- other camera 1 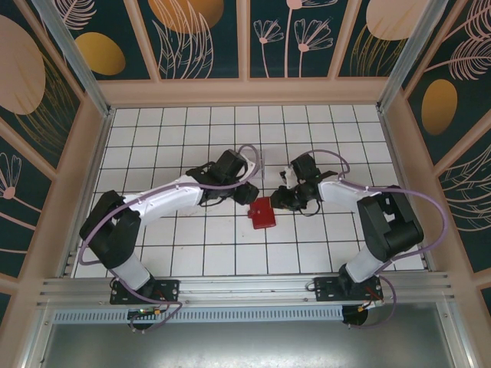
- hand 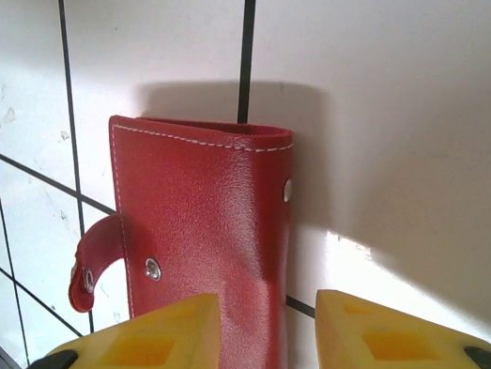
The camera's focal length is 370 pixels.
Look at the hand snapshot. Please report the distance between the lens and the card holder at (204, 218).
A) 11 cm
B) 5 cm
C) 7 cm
A)
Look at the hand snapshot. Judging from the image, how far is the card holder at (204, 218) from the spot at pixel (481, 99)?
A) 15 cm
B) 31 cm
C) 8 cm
C)
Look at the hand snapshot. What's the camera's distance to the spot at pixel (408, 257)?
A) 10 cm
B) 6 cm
A)
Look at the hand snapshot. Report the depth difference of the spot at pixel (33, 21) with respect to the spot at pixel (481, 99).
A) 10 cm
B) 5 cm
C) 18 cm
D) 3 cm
A)
